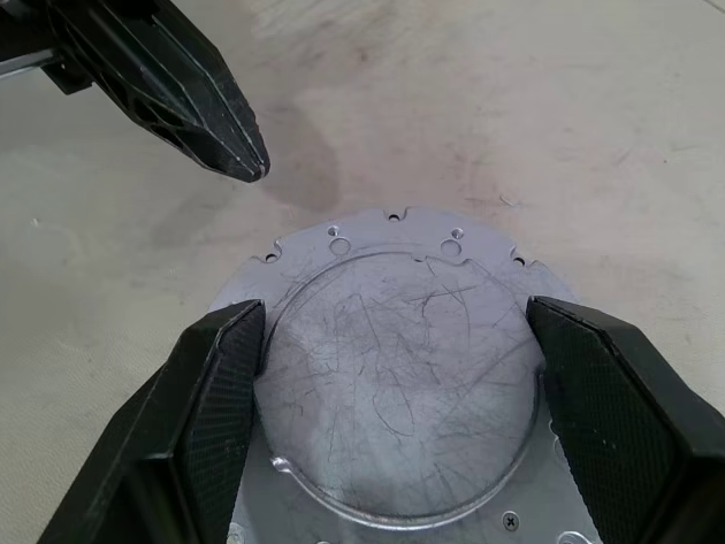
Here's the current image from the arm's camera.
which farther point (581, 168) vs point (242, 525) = point (581, 168)
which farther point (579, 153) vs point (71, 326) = point (579, 153)
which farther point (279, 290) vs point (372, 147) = point (372, 147)
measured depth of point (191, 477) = 6.0 cm
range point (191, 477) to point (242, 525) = 2.9 cm
